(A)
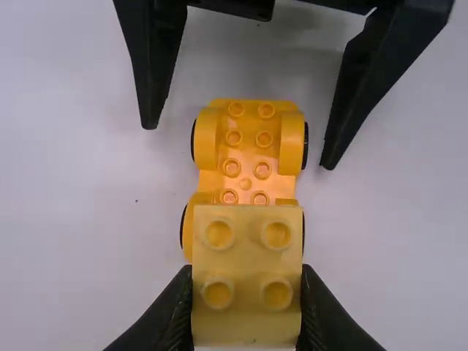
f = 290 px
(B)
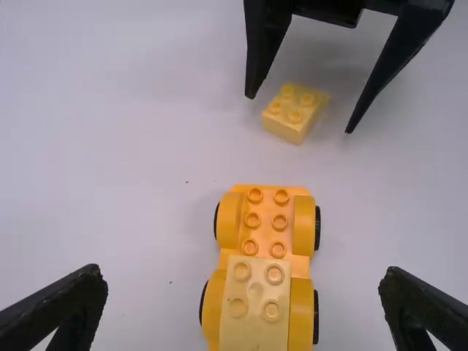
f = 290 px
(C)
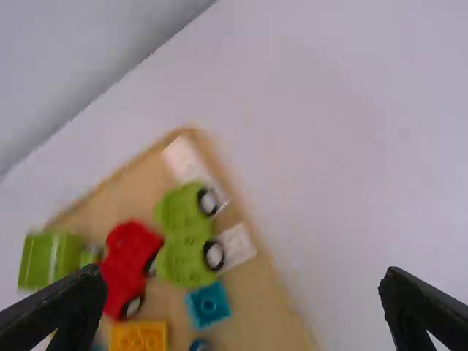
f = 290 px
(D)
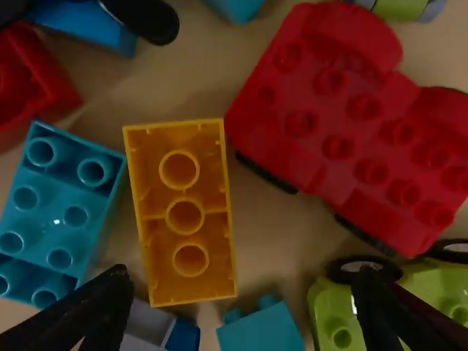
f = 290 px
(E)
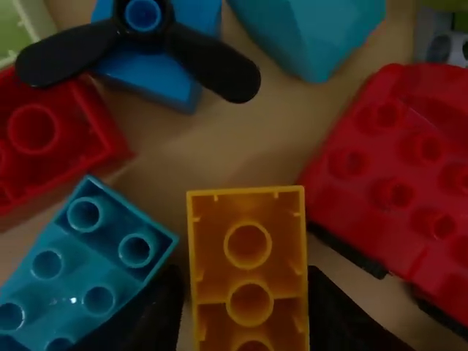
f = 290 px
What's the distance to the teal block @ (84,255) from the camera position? 7.8 cm
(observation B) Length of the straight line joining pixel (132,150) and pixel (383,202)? 19.1 cm
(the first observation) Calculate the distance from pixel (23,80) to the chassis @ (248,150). 16.9 cm
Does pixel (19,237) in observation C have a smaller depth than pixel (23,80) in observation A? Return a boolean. false
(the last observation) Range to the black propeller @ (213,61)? 7.5 cm
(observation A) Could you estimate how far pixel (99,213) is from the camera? 17.5 cm
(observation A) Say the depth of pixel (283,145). 14.1 cm
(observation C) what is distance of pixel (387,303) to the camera 9.1 cm
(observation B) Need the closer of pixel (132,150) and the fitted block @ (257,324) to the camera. the fitted block @ (257,324)
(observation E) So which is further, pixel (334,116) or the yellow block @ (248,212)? pixel (334,116)
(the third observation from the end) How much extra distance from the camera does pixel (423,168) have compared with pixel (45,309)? 16.6 cm
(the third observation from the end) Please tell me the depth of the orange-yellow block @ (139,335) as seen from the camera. 26.7 cm
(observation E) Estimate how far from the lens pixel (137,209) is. 7.9 cm
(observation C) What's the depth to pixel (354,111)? 26.3 cm
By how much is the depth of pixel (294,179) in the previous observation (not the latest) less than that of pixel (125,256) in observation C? 18.6 cm
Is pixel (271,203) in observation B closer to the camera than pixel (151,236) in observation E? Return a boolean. false
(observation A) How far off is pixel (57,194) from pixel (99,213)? 3.1 cm
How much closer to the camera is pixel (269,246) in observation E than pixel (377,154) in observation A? 8.9 cm
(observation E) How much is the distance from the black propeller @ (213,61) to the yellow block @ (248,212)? 4.2 cm
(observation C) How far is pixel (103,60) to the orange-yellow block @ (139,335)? 33.6 cm
